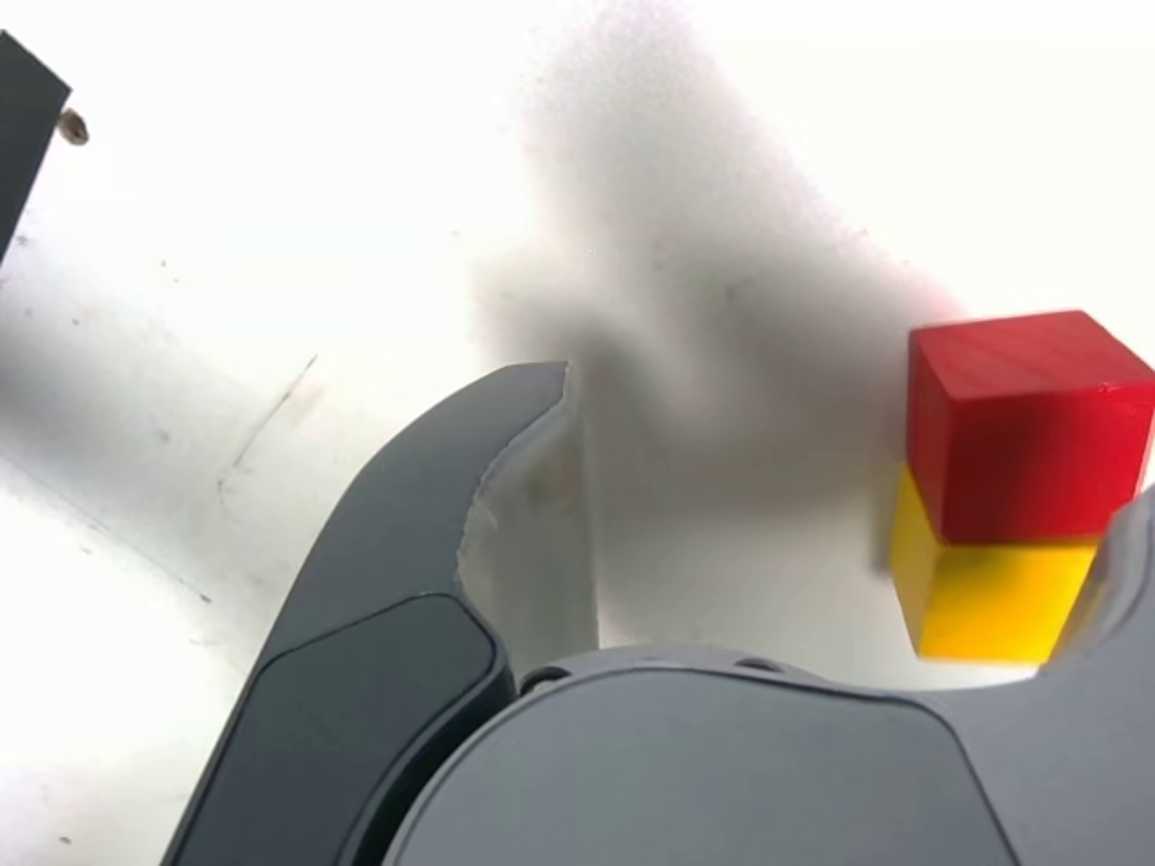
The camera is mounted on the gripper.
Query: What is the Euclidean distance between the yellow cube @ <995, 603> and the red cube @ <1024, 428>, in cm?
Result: 5.0 cm
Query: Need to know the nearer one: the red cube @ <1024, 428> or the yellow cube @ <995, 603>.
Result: The red cube
